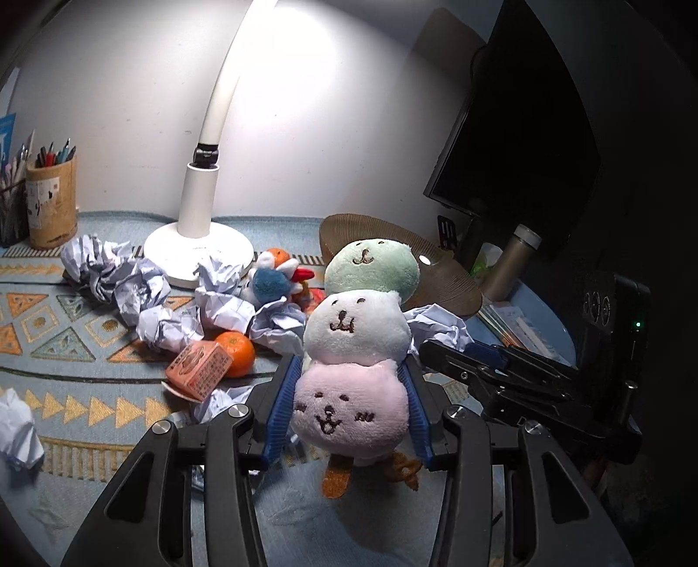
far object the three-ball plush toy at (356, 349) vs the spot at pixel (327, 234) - The spot at pixel (327, 234)
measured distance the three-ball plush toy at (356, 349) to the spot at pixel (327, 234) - 31.6 centimetres
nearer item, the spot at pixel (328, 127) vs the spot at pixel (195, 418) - The spot at pixel (195, 418)
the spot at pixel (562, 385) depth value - 14.3 centimetres
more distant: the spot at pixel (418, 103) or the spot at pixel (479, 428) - The spot at pixel (418, 103)
